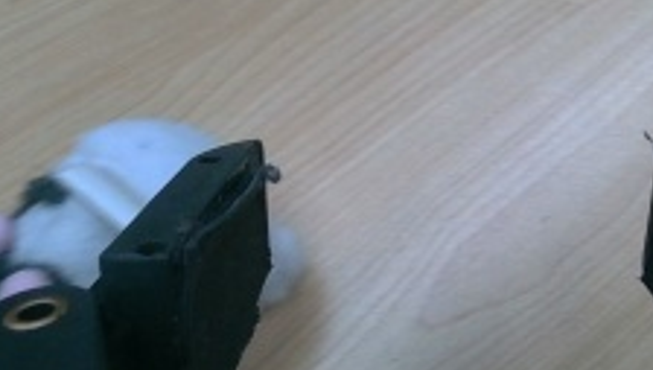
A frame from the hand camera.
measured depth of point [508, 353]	15.2 cm.
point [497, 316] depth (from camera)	15.7 cm.
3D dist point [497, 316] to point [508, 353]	1.0 cm.
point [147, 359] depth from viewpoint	7.4 cm.
